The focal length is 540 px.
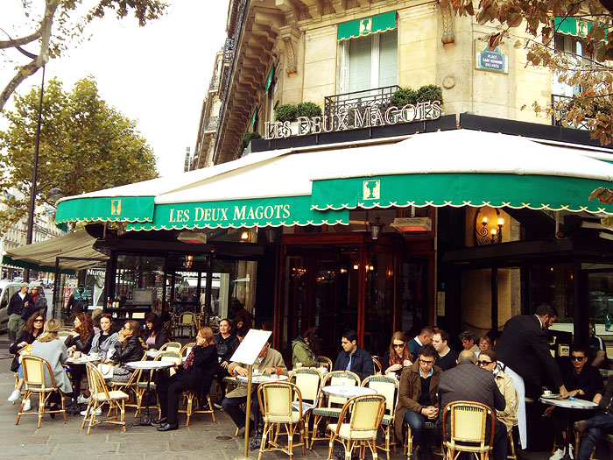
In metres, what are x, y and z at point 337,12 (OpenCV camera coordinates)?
(0.68, -4.73, 11.74)

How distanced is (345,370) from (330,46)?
732 centimetres

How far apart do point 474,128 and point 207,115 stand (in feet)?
118

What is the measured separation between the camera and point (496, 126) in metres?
9.62

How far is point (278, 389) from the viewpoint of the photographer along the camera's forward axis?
615 centimetres

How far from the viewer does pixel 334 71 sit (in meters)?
11.6

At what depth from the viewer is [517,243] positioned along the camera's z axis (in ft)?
27.9

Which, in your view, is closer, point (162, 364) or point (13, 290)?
point (162, 364)

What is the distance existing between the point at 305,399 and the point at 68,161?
854 inches

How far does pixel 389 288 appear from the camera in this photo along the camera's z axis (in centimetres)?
1044

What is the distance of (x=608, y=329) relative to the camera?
7.61 meters

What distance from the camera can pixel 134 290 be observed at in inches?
465

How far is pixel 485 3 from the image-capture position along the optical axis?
14.5ft

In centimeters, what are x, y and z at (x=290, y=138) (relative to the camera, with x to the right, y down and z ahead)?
(-34, -192, 1137)

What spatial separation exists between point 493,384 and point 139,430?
4550 millimetres

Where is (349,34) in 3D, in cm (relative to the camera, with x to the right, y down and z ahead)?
(92, -416, 1148)

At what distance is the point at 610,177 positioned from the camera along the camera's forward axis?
589cm

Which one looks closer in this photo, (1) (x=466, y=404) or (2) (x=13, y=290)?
(1) (x=466, y=404)

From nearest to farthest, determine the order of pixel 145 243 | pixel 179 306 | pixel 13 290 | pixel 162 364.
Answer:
pixel 162 364 < pixel 145 243 < pixel 179 306 < pixel 13 290

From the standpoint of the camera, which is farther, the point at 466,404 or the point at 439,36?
the point at 439,36

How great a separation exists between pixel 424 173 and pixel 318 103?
20.2 ft

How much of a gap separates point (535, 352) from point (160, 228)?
5316 millimetres

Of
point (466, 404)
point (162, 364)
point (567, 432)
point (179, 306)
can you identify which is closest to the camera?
point (466, 404)
